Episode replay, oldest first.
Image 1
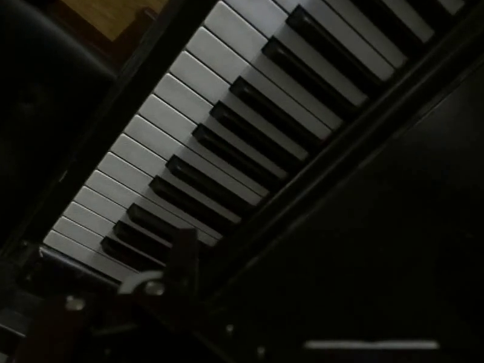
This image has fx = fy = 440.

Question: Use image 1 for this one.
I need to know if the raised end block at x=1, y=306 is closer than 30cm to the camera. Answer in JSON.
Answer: {"answer": false}

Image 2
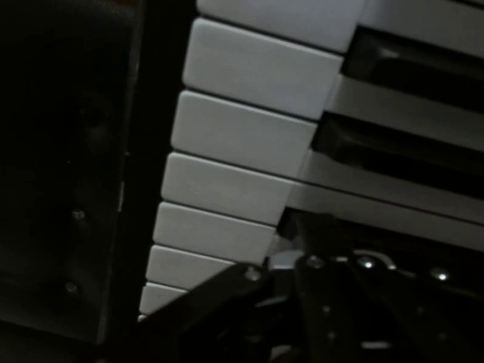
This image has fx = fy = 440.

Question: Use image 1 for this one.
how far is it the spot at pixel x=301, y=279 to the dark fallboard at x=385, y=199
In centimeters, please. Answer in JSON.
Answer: {"answer_cm": 10.8}

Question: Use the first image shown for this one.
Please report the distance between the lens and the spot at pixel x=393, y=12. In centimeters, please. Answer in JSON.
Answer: {"answer_cm": 34.4}

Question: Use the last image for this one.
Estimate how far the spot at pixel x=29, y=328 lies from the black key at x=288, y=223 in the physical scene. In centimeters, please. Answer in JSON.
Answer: {"answer_cm": 62.4}

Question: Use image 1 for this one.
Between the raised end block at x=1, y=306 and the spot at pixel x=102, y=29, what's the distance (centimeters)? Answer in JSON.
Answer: {"answer_cm": 81.1}

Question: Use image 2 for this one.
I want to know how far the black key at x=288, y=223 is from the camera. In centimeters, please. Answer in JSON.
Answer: {"answer_cm": 17.5}

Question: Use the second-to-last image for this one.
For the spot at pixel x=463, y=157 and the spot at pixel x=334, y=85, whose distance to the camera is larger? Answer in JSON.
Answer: {"answer": "spot at pixel x=334, y=85"}

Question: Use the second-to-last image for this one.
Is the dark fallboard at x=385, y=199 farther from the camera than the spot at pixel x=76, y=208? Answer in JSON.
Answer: {"answer": false}

